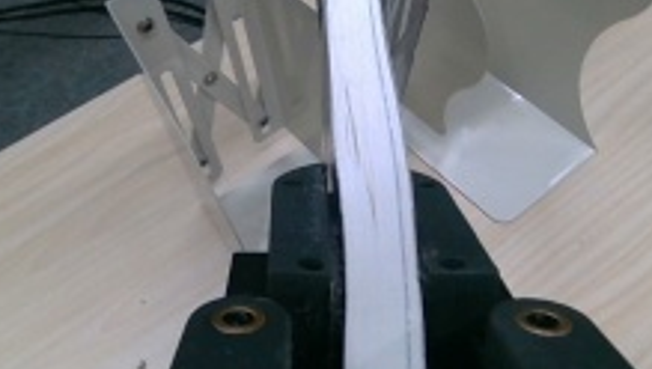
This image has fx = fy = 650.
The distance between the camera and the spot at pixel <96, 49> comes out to one thousand four hundred eighty-three millimetres.
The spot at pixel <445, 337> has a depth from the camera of eighty-two millimetres.
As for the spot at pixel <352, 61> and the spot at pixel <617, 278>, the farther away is the spot at pixel <617, 278>.
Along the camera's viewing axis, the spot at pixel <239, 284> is ninety-one millimetres out.
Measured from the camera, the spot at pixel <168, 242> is four hundred eighteen millimetres away.
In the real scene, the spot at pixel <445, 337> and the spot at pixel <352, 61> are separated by forty-one millimetres, point to point.
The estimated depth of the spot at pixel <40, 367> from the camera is three hundred seventy-nine millimetres.
